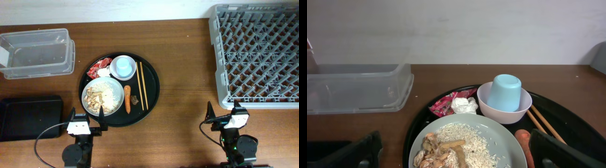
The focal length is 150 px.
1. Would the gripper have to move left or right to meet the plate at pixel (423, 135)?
Left.
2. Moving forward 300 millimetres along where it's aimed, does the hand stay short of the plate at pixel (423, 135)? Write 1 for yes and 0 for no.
0
